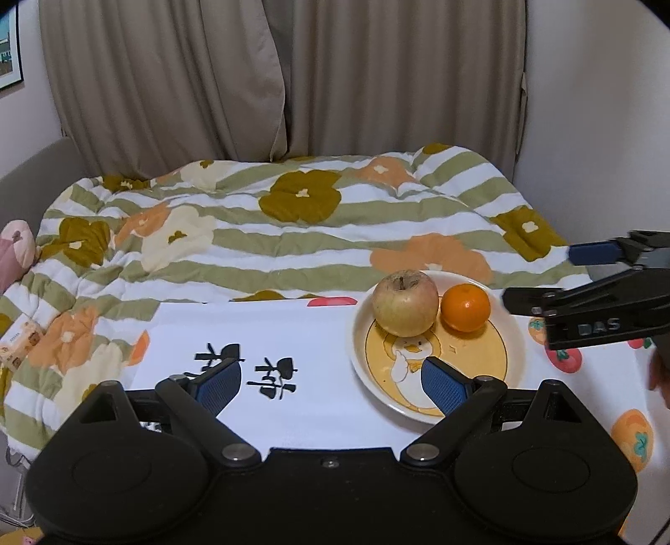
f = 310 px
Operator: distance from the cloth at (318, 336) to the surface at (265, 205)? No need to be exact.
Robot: Around 67 cm
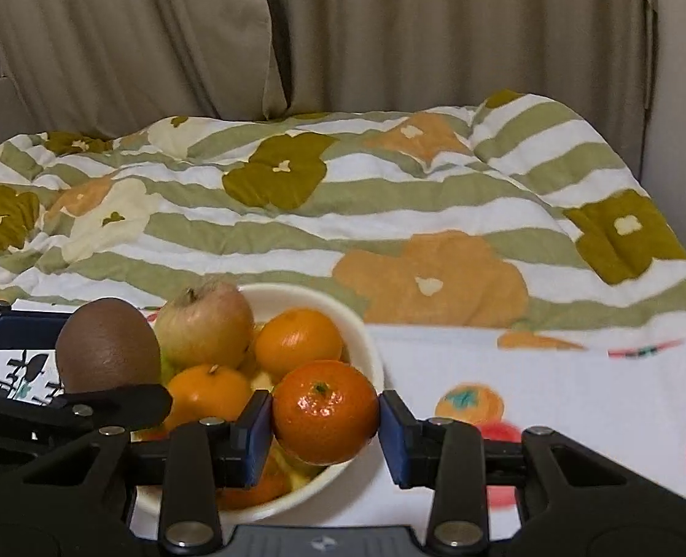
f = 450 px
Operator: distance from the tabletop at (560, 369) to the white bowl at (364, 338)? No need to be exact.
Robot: Around 15 cm
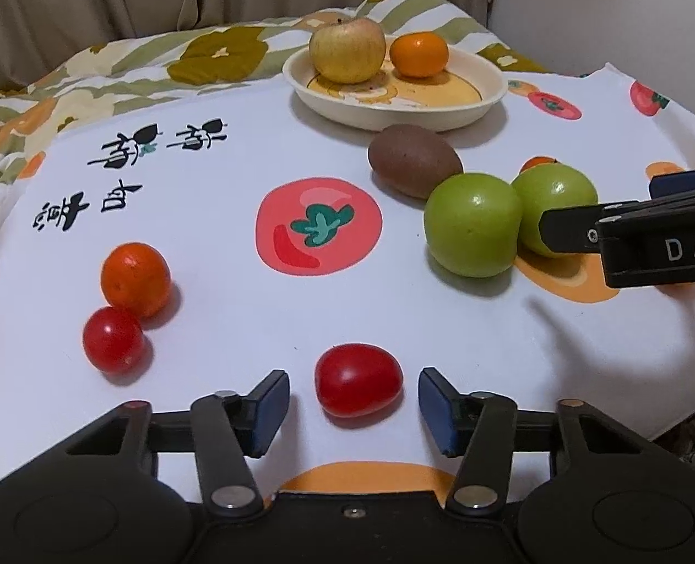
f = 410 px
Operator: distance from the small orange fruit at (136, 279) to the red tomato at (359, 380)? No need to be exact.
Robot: Around 12 cm
